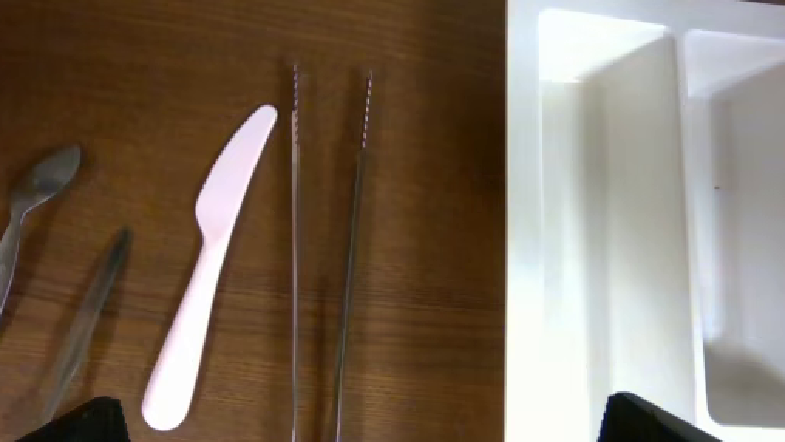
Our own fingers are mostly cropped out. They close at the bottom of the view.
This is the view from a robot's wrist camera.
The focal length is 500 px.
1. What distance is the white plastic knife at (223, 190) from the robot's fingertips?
around 7.6in
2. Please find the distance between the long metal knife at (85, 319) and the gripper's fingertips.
around 8.0in
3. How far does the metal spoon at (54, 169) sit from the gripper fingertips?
around 9.4in
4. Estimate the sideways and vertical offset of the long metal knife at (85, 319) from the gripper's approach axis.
left 5.4in and down 2.7in
